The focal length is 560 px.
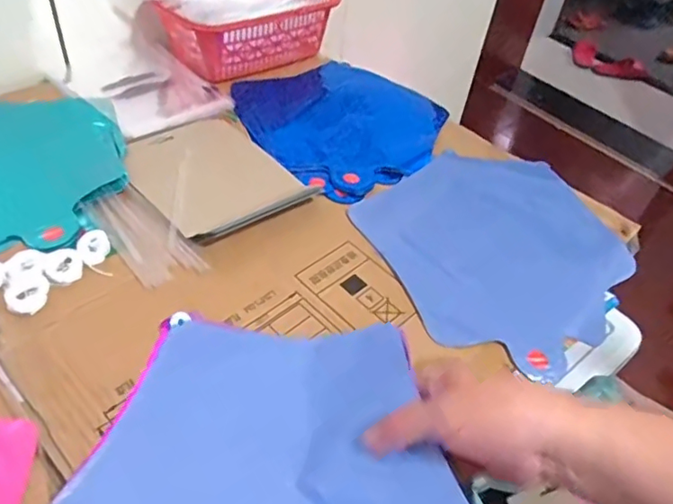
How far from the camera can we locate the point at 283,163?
564 mm

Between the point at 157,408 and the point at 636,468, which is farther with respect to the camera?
the point at 157,408

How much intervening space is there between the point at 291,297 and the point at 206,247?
0.085m

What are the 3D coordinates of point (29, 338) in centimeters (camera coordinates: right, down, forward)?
(-21.4, 6.0, 38.9)

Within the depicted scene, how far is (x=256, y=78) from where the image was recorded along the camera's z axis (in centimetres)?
69.0

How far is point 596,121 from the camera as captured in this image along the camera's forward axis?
2.371 m

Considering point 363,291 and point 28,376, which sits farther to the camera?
point 363,291

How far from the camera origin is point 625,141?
2393 mm

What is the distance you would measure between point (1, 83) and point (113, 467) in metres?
0.507

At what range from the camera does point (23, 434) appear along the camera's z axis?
0.344 m

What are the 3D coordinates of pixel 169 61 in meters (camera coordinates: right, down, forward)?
(-0.213, -0.243, 0.715)

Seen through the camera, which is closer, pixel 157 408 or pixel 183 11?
pixel 157 408

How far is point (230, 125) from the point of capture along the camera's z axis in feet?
1.960

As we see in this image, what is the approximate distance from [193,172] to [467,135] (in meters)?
0.314

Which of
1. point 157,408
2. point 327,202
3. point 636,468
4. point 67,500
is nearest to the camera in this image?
point 636,468

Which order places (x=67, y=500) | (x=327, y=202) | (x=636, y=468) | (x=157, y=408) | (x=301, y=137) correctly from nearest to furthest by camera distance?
(x=636, y=468)
(x=67, y=500)
(x=157, y=408)
(x=327, y=202)
(x=301, y=137)

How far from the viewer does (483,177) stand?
1.890 feet

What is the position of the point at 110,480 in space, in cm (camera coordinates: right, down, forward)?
(-13.2, 13.3, 32.7)

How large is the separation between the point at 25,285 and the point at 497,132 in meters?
2.682

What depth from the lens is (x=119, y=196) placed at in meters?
0.491

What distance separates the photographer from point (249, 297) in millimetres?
435

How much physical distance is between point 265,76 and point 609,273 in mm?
452

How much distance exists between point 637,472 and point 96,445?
0.304 m
